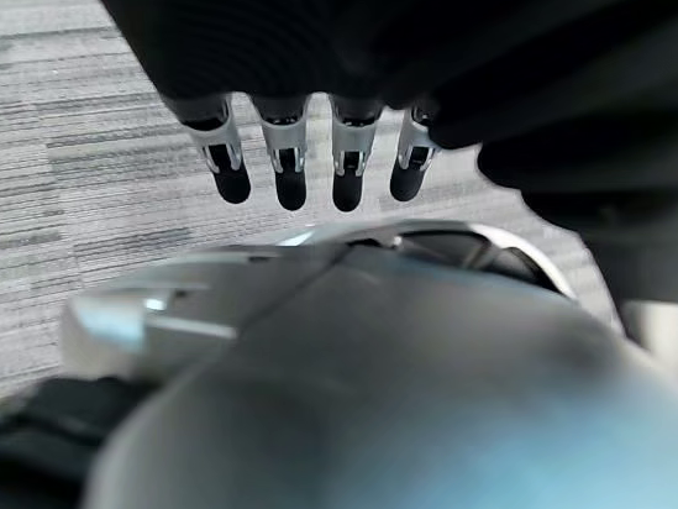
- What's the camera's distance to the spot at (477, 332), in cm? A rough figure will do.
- 11 centimetres
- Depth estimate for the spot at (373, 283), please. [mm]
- 131 millimetres
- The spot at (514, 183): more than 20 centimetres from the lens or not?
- No
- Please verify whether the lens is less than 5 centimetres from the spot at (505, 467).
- No
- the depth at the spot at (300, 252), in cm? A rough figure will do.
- 16 centimetres
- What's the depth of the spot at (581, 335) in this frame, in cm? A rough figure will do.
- 11 centimetres
